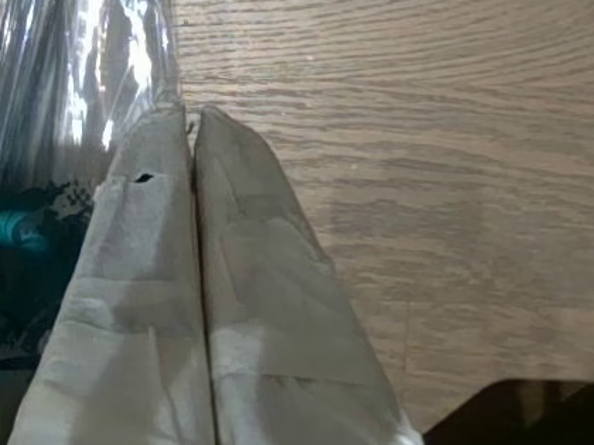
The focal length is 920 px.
How far away from the viewer does the spot at 417,16 sit? Report lengths in meters. 0.55
Find the distance between the spot at 523,393 and the camera. Report lengths in meters. 0.60
What's the distance to the spot at 485,50 from the camera position? Report lengths in meters. 0.56
Distance of the spot at 342,82 from camera < 0.4 metres? no
